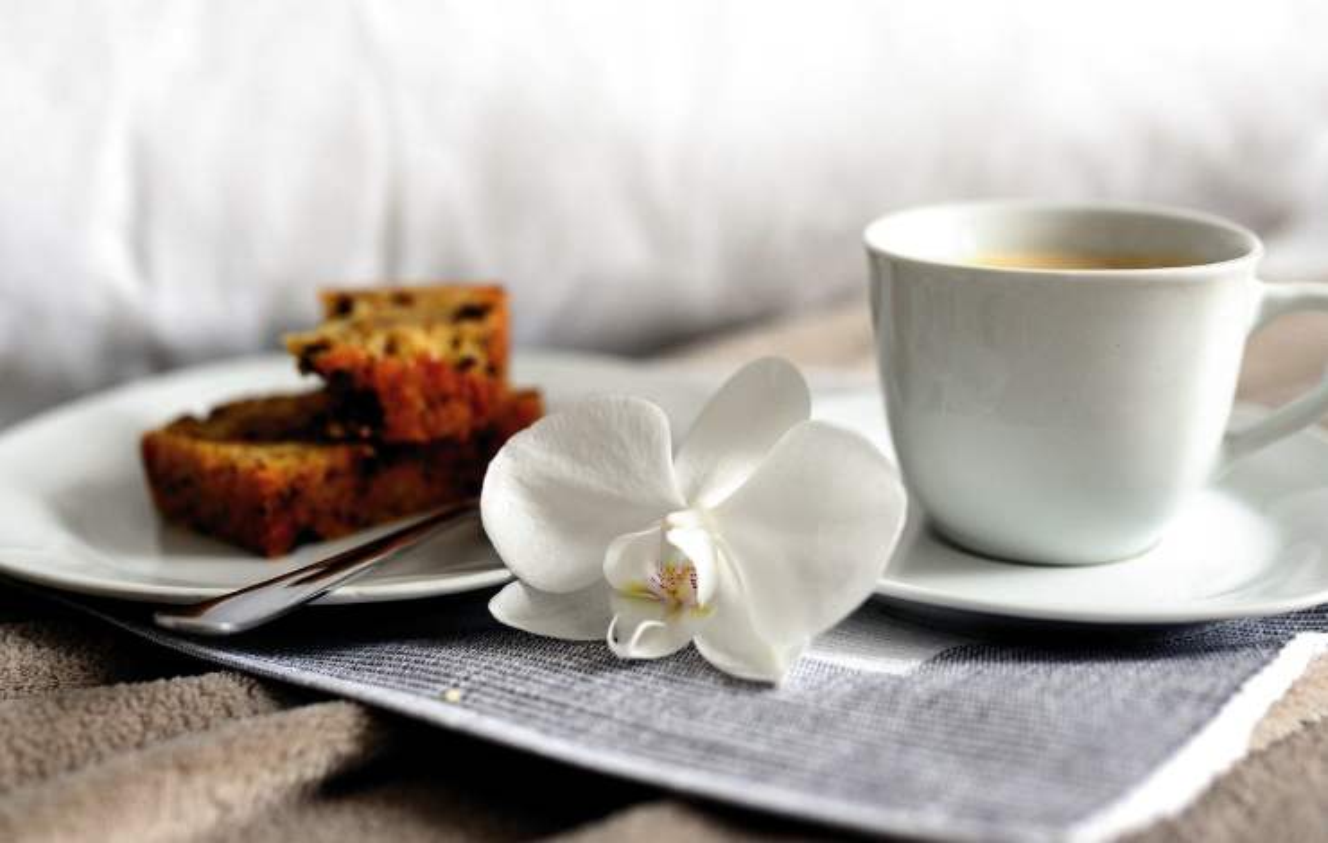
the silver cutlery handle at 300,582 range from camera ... 43.0 centimeters
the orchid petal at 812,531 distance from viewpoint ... 41.3 centimeters
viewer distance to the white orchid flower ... 42.2 centimeters
